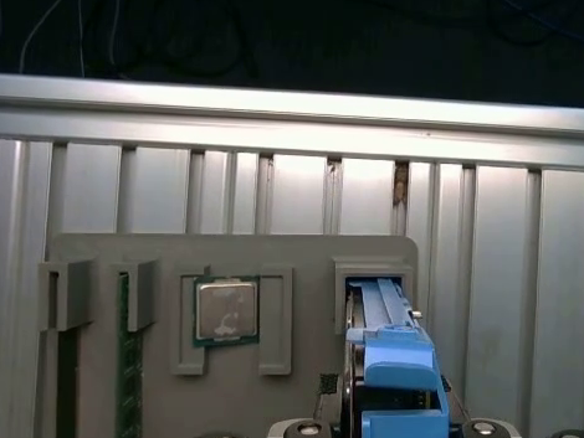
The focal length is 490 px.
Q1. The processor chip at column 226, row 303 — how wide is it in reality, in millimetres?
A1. 32 mm

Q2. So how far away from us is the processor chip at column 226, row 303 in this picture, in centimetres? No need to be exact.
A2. 27 cm

